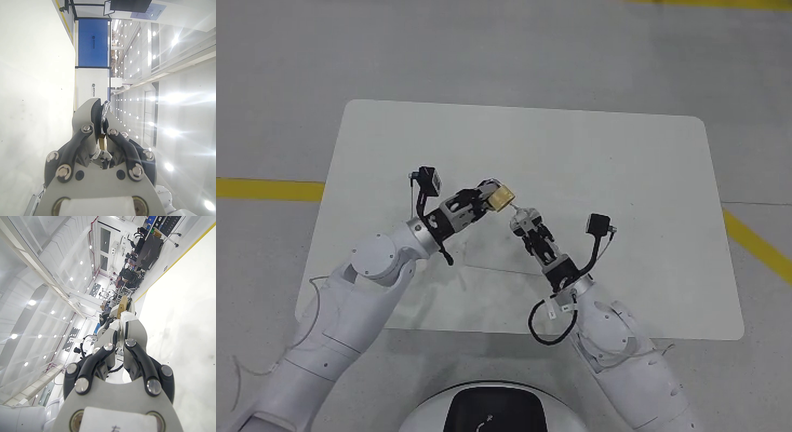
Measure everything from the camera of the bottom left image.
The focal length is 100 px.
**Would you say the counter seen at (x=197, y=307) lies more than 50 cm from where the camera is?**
No

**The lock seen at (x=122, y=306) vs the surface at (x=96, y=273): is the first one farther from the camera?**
No

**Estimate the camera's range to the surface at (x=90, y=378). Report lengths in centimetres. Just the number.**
6.5

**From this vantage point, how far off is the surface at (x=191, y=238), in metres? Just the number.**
1.440

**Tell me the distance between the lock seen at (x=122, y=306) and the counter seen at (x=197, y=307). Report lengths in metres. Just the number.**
0.203

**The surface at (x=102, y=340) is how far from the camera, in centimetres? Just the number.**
9.8

